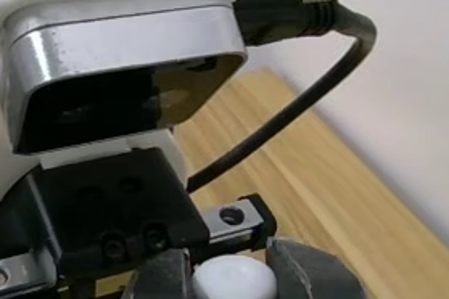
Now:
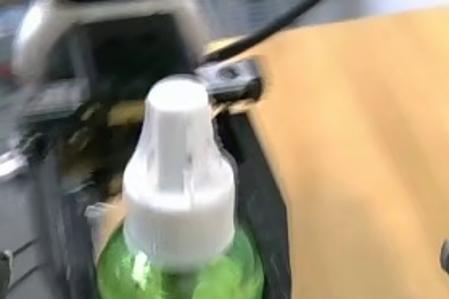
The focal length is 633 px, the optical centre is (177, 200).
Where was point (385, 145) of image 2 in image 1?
hidden
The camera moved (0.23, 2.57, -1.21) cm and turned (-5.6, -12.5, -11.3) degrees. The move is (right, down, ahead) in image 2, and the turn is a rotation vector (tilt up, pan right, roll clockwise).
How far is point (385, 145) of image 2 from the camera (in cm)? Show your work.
Match in image 1: hidden, so can't triangulate
Estimated depth: about 39.9 cm
